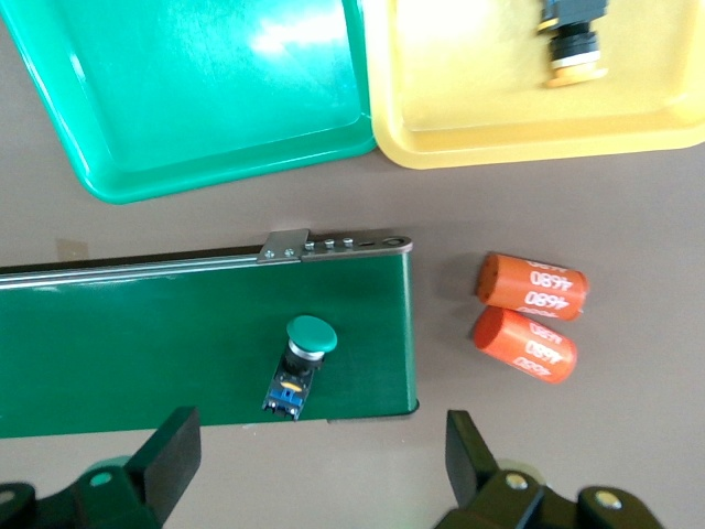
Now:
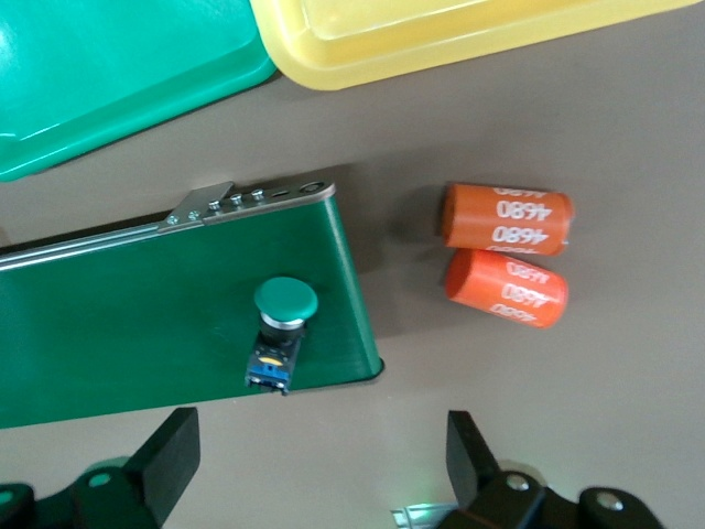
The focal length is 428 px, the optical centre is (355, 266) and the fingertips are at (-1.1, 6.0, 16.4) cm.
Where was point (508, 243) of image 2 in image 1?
[536, 305]
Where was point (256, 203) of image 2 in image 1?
[345, 249]
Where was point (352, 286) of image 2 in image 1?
[409, 329]
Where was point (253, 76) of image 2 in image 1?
[356, 150]
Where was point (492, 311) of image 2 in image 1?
[515, 363]
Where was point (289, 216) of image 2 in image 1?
[372, 263]
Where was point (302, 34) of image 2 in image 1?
[401, 124]
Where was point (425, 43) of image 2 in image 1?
[493, 145]
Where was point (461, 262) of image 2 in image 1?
[491, 319]
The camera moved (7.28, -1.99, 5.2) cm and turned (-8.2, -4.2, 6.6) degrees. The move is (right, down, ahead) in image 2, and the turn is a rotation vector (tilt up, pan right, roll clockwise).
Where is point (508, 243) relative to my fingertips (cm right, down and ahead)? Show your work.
Match in image 1: (536, 305)
Lens distortion: small
Corrected for the turn = (536, 305) rotated by (8.2, 4.2, -6.6) degrees = (574, 220)
Parallax in x = 574 - 508 = 66 px
Pixels from centre = 574 - 355 = 219 px
Depth = (focal length * move right - pixels from centre * move ahead) / parallax = (428 * 7.28 - 219 * 5.2) / 66 = (3115.84 - 1138.8) / 66 = 1977.04 / 66 = 30.0 cm
Right of the camera = (x - centre x) * depth / focal length = (508 - 355) * 30.0 / 428 = 10.7 cm
Down from the camera = (y - centre y) * depth / focal length = (243 - 266) * 30.0 / 428 = -1.6 cm
Offset = (right, down, depth) - fingertips = (10.7, -1.6, 30.0) - (-1.1, 6.0, 16.4) = (11.8, -7.6, 13.6) cm
Would closing now pinch that exact spot? no
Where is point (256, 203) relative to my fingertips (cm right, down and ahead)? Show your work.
Match in image 1: (345, 249)
Lens distortion: small
Corrected for the turn = (345, 249) rotated by (8.2, 4.2, -6.6) degrees = (371, 186)
Parallax in x = 371 - 256 = 115 px
Pixels from centre = 371 - 355 = 16 px
Depth = (focal length * move right - pixels from centre * move ahead) / parallax = (428 * 7.28 - 16 * 5.2) / 115 = (3115.84 - 83.2) / 115 = 3032.64 / 115 = 26.4 cm
Right of the camera = (x - centre x) * depth / focal length = (256 - 355) * 26.4 / 428 = -6.1 cm
Down from the camera = (y - centre y) * depth / focal length = (203 - 266) * 26.4 / 428 = -3.9 cm
Offset = (right, down, depth) - fingertips = (-6.1, -3.9, 26.4) - (-1.1, 6.0, 16.4) = (-5.0, -9.9, 10.0) cm
Would closing now pinch that exact spot? no
